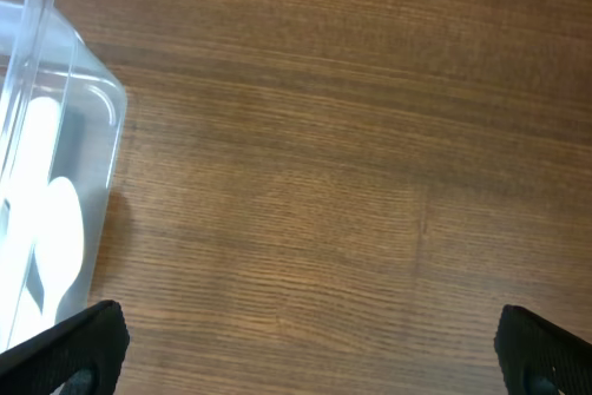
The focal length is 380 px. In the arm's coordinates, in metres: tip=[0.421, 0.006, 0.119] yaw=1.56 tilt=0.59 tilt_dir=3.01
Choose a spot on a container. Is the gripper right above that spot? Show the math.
Container: at (19, 66)
Going straight down, the gripper lands at: (293, 276)
Offset right in the image: about -0.099 m
Offset up in the image: about 0.079 m
Image right, in the arm's axes = (cos(yaw), sin(yaw)) = (cos(1.56), sin(1.56)) = (0.011, 1.000)
Image up, in the arm's axes = (-sin(yaw), cos(yaw)) = (-1.000, 0.011)
Move = offset right * image right + offset up * image up = -0.099 * (0.011, 1.000) + 0.079 * (-1.000, 0.011) = (-0.080, -0.098) m
Goal = tip + move = (0.421, 0.006) + (-0.080, -0.098) = (0.341, -0.092) m
Length of the move = sqrt((-0.080)^2 + (-0.098)^2) = 0.127 m
Lined up (within 0.02 m)? 0.127 >= 0.02, so no
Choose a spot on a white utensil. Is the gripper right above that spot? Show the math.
White utensil: at (60, 225)
Going straight down, the gripper lands at: (293, 276)
Offset right in the image: about -0.122 m
Offset up in the image: about 0.028 m
Image right, in the arm's axes = (cos(yaw), sin(yaw)) = (cos(1.56), sin(1.56)) = (0.011, 1.000)
Image up, in the arm's axes = (-sin(yaw), cos(yaw)) = (-1.000, 0.011)
Move = offset right * image right + offset up * image up = -0.122 * (0.011, 1.000) + 0.028 * (-1.000, 0.011) = (-0.029, -0.122) m
Goal = tip + move = (0.421, 0.006) + (-0.029, -0.122) = (0.392, -0.116) m
Length of the move = sqrt((-0.029)^2 + (-0.122)^2) = 0.125 m
Lined up (within 0.02 m)? 0.125 >= 0.02, so no
